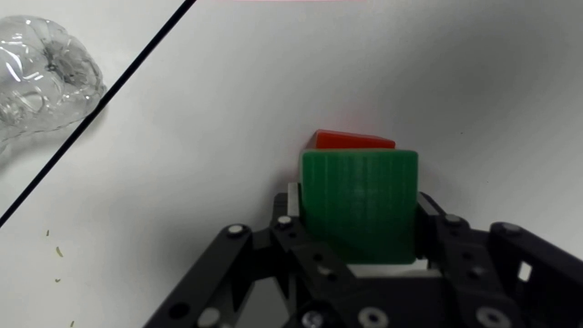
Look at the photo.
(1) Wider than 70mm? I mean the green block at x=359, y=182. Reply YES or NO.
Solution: NO.
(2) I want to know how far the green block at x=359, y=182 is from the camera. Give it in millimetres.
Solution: The depth is 138mm.
